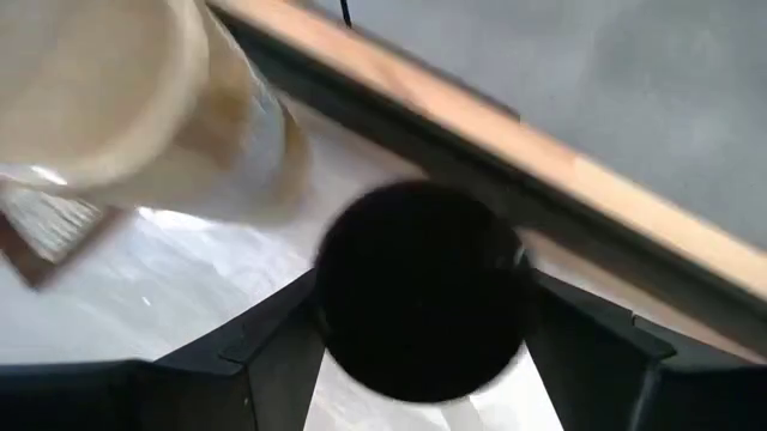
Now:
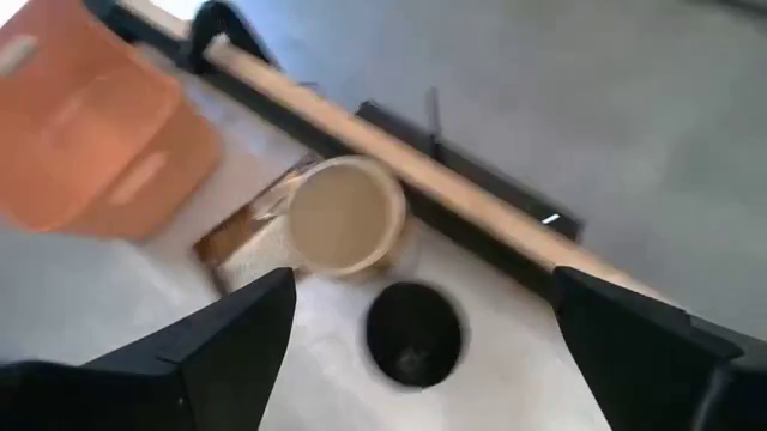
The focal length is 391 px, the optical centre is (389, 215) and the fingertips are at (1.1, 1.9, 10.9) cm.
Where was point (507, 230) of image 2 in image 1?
[429, 104]
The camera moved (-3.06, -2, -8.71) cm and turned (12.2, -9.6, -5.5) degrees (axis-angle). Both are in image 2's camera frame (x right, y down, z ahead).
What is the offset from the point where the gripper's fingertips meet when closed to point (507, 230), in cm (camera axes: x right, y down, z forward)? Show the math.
In image 1: (429, 104)
Lens distortion: small
With the camera's turn undone = (429, 104) rotated by (-12.2, 9.6, 5.5) degrees = (501, 195)
Parallax in y = 195 - 230 = -35 px
Pixels from centre = 195 - 215 = -20 px
Depth = (focal length * move down - pixels from centre * move ahead) / parallax = (391 * (-2) - (-20) * (-8.71)) / (-35) = (-782 - 174.2) / (-35) = -956.2 / (-35) = 27.3 cm
Right of the camera = (x - centre x) * depth / focal length = (507 - 389) * 27.3 / 391 = 8.2 cm
Down from the camera = (y - centre y) * depth / focal length = (230 - 215) * 27.3 / 391 = 1.0 cm
Offset = (right, down, depth) - fingertips = (8.2, 1.0, 27.3) - (1.1, 1.9, 10.9) = (7.1, -0.9, 16.4) cm
Between the fingers? no
